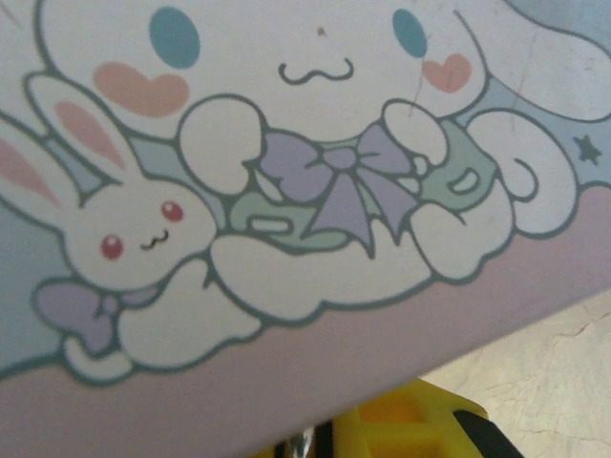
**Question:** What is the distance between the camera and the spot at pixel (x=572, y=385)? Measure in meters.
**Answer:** 0.203

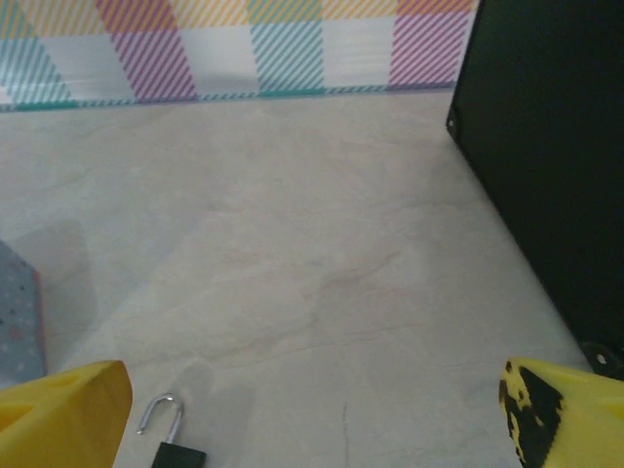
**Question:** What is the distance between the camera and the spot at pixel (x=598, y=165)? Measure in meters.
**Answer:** 0.226

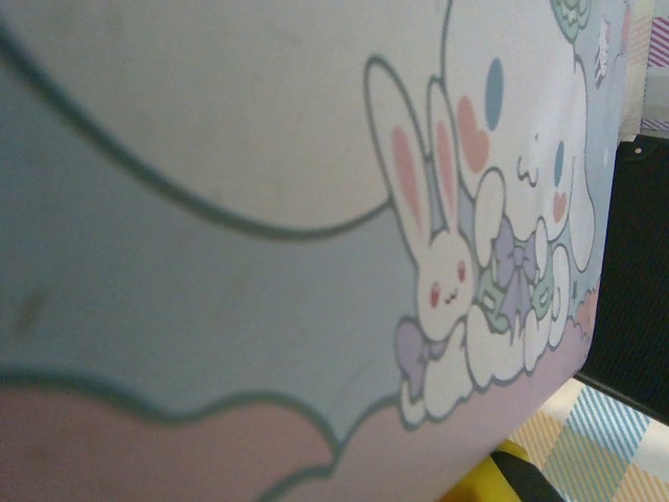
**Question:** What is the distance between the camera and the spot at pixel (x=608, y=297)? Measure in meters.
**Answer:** 0.473

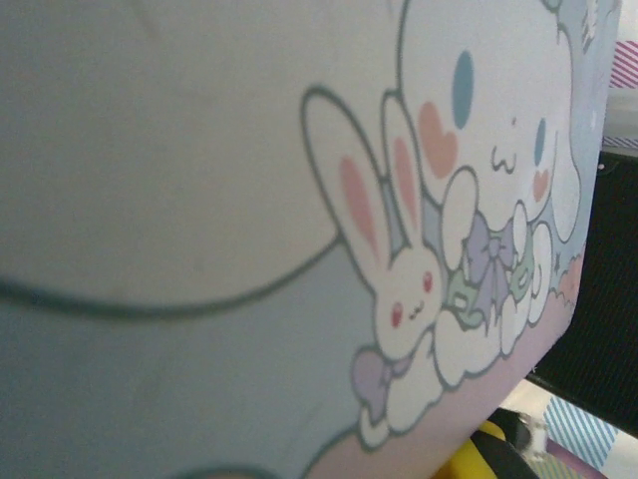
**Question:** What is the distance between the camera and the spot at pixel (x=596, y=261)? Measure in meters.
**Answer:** 0.458

